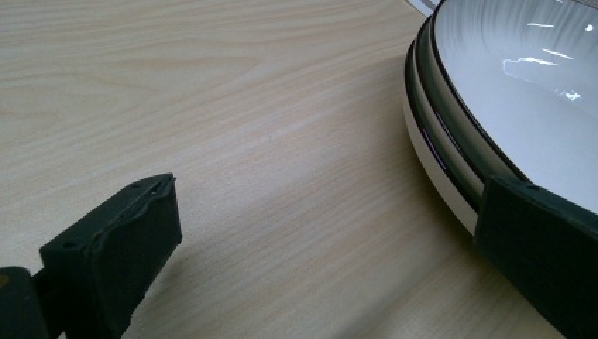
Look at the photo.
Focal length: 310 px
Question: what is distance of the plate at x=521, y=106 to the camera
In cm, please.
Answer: 17.4 centimetres.

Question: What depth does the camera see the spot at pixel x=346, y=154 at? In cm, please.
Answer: 14.4 centimetres.

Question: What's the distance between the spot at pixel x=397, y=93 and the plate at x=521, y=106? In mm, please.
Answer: 71 millimetres.

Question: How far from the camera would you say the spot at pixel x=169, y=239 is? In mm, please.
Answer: 81 millimetres.

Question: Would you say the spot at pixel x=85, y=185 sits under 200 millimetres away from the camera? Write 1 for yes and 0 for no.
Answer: 1

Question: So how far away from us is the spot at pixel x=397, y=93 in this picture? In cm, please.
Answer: 17.8 centimetres.

